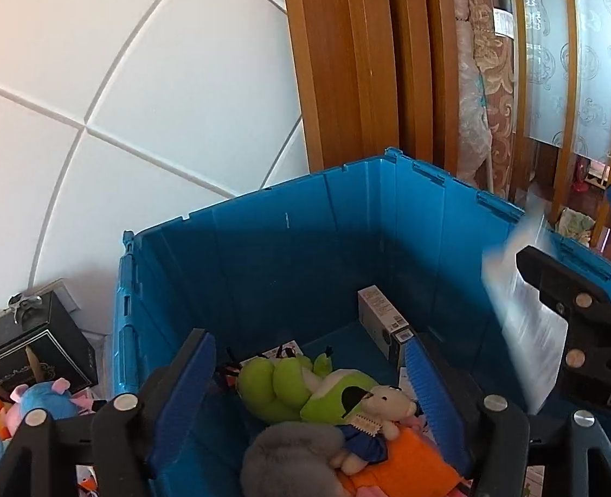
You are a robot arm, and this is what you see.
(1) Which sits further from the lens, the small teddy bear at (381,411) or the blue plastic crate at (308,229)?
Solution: blue plastic crate
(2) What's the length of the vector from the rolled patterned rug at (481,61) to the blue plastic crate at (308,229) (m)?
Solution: 0.835
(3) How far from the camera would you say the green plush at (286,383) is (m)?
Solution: 0.376
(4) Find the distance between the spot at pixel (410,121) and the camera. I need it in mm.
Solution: 738
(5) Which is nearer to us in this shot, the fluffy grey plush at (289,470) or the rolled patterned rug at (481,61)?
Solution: fluffy grey plush
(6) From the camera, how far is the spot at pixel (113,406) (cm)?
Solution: 7.3
